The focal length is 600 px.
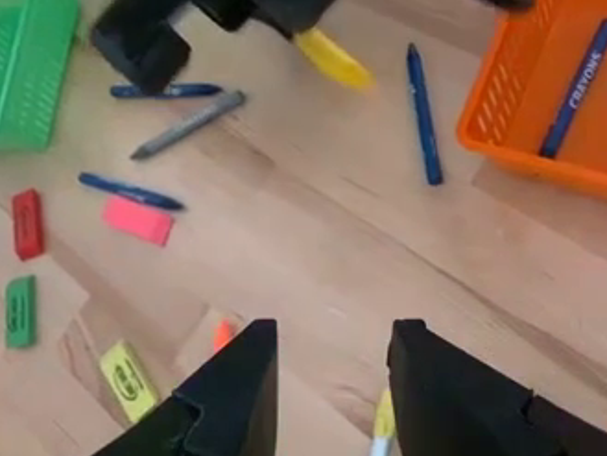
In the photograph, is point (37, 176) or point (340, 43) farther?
point (37, 176)

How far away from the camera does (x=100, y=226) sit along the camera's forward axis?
401 millimetres

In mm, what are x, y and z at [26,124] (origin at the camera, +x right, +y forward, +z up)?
(-193, 410, 72)

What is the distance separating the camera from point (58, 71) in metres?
0.440

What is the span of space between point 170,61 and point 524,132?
186mm

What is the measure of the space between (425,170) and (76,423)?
262 mm

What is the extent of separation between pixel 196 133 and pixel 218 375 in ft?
1.083

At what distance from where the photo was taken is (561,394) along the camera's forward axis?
0.921ft

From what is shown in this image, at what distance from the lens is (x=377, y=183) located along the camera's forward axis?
34.2 cm

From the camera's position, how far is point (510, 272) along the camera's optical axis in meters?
0.304

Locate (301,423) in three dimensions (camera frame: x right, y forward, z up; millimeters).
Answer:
(-1, 318, -105)

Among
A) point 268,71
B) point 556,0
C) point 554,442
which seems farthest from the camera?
point 268,71

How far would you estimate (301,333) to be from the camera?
33.2 cm

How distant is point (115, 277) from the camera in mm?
386

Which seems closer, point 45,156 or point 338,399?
point 338,399

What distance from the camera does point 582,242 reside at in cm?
29.6

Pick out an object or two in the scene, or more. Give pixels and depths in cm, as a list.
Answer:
- blue pen (576, 85): 30.9 cm

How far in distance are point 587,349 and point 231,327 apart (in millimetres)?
187
